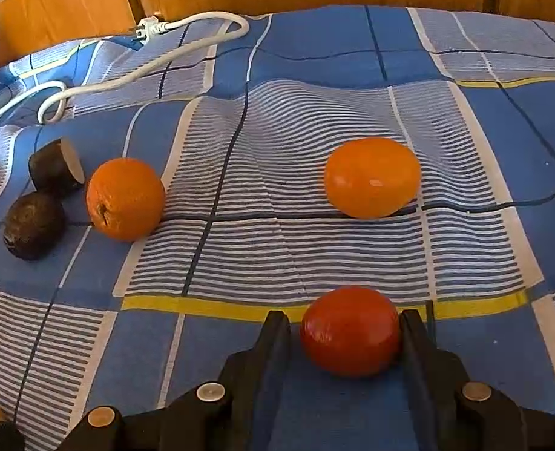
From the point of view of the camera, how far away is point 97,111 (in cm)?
27.7

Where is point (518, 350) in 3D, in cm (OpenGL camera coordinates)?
(7.6, -4.2, -9.7)

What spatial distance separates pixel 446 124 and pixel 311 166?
78 mm

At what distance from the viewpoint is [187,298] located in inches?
5.65

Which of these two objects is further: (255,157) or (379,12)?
(379,12)

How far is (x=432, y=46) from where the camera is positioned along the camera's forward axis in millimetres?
243

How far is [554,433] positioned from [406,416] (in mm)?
47

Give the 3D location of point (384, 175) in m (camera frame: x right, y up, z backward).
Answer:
(0.040, 0.019, -0.136)

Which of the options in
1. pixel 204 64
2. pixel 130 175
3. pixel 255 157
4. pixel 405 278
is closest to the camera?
pixel 405 278

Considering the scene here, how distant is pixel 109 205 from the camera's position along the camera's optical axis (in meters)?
0.153

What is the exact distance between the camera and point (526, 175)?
143mm

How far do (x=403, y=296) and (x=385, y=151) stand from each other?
5.6 cm

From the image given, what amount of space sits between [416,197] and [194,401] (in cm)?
12.1

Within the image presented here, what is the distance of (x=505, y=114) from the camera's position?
0.176 m

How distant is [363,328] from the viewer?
102 millimetres

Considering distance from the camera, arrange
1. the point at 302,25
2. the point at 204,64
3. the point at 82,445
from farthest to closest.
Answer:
the point at 302,25 → the point at 204,64 → the point at 82,445

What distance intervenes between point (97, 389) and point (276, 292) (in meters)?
0.082

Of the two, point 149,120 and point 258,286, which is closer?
point 258,286

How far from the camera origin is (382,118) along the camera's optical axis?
194 millimetres

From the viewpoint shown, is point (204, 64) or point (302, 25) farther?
point (302, 25)

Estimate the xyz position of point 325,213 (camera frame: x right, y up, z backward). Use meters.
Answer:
(0.020, 0.005, -0.158)

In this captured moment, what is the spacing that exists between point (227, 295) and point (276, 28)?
253mm

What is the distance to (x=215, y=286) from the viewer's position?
0.474 feet
